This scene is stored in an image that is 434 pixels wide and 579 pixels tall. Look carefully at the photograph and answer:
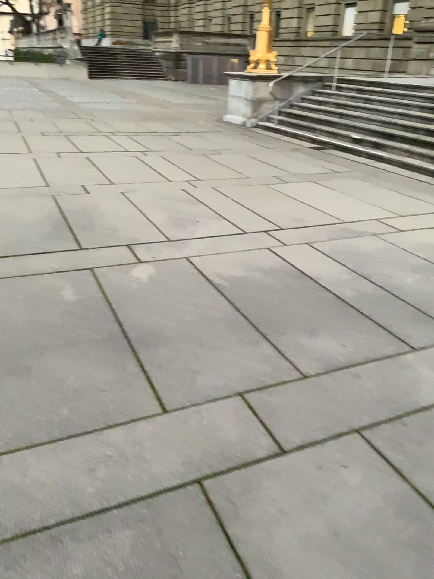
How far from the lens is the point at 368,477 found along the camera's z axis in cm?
183

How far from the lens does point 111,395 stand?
7.21ft

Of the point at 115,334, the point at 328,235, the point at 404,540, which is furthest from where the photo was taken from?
the point at 328,235

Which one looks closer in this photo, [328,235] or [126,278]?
[126,278]

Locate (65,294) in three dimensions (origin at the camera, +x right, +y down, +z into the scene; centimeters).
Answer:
(-98, 7, 311)

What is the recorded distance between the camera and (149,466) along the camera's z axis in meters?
1.82

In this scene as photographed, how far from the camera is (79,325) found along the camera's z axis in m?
2.76

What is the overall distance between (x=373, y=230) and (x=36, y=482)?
12.5 feet

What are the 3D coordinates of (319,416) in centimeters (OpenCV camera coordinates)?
(46, 59, 214)

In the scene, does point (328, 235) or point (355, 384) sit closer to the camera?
point (355, 384)

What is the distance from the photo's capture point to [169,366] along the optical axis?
2.44 meters

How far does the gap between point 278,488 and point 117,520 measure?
58cm

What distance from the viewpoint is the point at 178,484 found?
69.1 inches

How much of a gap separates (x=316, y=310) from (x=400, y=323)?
0.51m

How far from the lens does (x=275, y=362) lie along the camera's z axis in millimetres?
2523

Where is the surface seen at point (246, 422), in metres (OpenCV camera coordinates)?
(0.13, 0.60, 2.07)

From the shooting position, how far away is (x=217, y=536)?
1.57 meters

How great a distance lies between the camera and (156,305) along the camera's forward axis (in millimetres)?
3031

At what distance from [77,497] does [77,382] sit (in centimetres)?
68

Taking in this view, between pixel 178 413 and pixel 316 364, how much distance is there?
2.69ft

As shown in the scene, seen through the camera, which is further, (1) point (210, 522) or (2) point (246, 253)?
(2) point (246, 253)

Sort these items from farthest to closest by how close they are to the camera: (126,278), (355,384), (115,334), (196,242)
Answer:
(196,242), (126,278), (115,334), (355,384)

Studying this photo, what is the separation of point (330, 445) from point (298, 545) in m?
0.50
